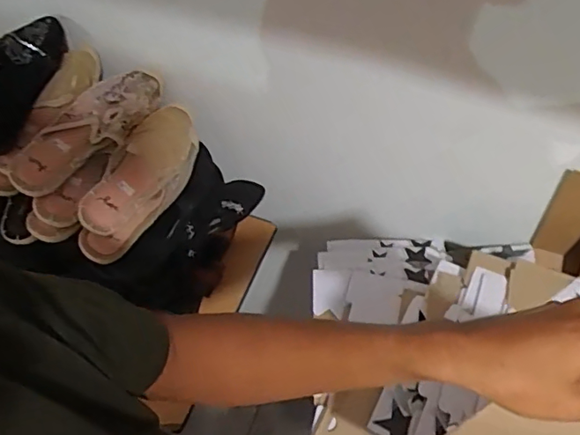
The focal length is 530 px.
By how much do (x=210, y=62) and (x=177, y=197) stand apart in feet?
0.70

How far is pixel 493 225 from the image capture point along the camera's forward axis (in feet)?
2.87

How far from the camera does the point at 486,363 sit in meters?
0.33

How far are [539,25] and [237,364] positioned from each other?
0.48 m

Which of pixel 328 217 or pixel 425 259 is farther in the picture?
pixel 328 217

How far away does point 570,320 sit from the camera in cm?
32.4

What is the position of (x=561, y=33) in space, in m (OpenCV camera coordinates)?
(0.298, -0.202, 0.584)

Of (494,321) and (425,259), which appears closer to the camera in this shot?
(494,321)

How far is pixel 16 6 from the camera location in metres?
0.84

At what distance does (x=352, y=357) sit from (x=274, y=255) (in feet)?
2.61

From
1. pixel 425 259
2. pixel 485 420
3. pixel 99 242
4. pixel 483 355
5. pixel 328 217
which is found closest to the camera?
pixel 483 355

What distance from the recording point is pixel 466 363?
0.33 metres

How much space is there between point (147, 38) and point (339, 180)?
404mm

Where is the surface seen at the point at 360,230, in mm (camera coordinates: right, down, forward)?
(137, 25, 1025)

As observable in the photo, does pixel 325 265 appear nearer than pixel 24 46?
No

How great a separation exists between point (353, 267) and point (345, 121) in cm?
24.3

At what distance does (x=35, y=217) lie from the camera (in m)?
0.73

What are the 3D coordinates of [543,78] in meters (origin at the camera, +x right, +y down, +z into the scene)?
(0.302, -0.165, 0.634)

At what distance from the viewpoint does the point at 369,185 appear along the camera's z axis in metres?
0.95

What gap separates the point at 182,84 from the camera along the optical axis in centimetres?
88.1

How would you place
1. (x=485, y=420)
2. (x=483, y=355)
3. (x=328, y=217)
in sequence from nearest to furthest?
1. (x=483, y=355)
2. (x=485, y=420)
3. (x=328, y=217)

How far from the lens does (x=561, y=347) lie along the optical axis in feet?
1.04

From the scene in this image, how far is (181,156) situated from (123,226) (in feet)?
0.47
